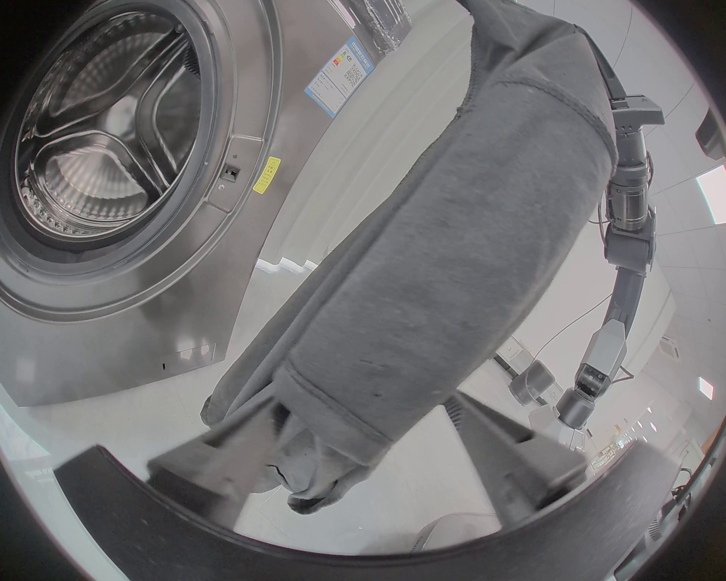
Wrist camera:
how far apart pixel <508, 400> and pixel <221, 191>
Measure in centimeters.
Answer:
~248.5 cm.
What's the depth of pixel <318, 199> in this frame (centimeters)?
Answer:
~93.8 cm.
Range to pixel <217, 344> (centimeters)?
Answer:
~37.7 cm.
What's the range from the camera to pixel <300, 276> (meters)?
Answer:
~1.081 m.
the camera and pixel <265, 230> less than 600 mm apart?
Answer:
Yes.
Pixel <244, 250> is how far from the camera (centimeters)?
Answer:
~29.0 cm.
